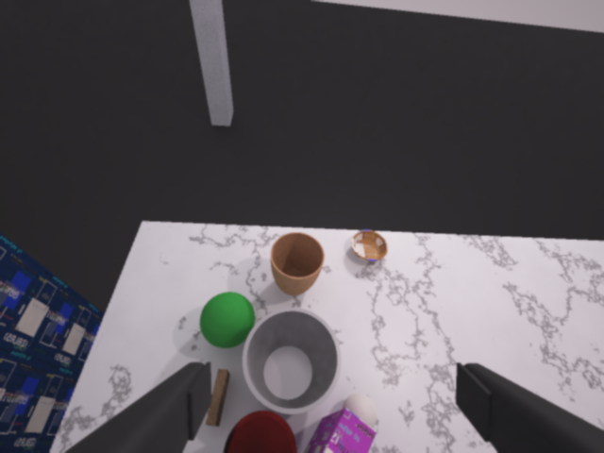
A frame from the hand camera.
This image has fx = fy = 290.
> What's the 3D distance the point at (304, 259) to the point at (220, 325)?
approximately 152 mm
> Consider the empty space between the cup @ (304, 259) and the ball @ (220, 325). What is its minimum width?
approximately 42 mm
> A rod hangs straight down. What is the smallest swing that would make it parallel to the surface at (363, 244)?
approximately 89 degrees
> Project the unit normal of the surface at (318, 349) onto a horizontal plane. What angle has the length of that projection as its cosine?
approximately 14 degrees
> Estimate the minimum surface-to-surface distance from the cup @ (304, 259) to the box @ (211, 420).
approximately 114 mm
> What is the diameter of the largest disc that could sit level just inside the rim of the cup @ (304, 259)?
approximately 65 mm
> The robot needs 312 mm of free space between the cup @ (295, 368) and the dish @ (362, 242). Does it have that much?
no
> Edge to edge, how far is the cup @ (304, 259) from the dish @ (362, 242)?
approximately 77 mm
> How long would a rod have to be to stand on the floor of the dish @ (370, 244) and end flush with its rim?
approximately 14 mm
